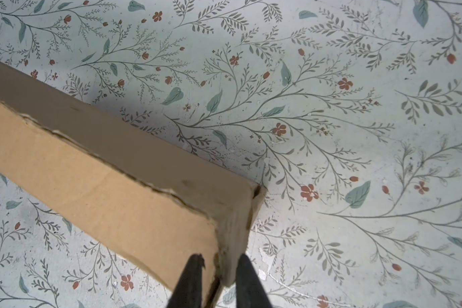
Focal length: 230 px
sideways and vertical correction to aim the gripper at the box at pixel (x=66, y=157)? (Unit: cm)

It needs 9.6 centimeters left and 1.2 centimeters up.

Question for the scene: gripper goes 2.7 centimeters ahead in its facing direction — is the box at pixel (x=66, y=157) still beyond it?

yep

